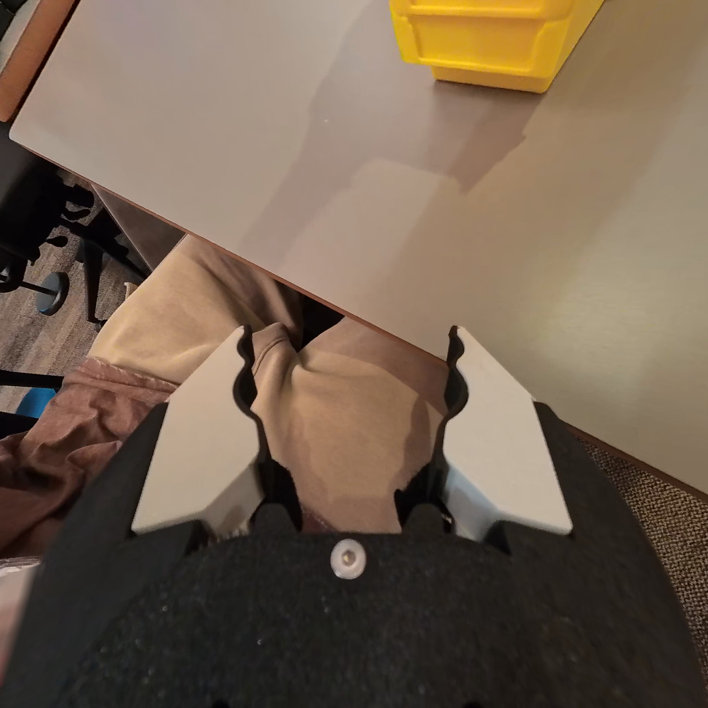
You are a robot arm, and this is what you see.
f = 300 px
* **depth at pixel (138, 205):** 33.5 cm
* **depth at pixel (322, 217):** 23.2 cm
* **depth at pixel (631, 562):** 5.2 cm
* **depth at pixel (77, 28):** 50.8 cm
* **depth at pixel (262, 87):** 29.2 cm
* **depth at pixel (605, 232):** 15.8 cm
